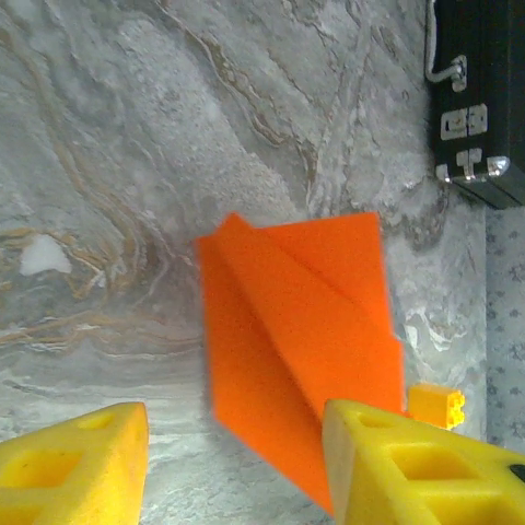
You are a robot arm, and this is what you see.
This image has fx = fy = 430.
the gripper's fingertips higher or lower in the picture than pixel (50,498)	Higher
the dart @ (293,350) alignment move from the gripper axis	3.0cm right, 5.6cm down
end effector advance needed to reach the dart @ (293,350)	10.1cm
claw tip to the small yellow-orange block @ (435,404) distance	37.7cm
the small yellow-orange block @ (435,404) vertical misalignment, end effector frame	22.1cm down
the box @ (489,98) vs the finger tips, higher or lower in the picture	Higher
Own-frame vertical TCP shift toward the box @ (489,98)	Up
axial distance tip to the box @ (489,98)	36.1cm
